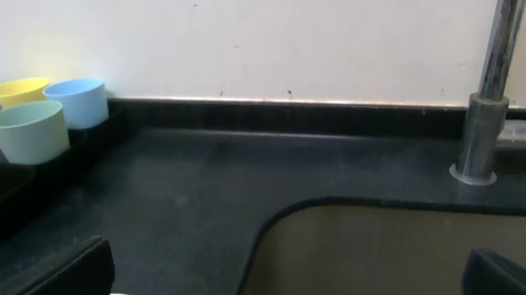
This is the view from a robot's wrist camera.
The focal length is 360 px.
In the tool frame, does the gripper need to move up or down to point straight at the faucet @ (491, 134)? Down.
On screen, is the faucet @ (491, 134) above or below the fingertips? Above.
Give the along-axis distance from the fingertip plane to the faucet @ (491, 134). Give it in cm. 27.4 centimeters.
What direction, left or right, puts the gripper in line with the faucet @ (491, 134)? Right.
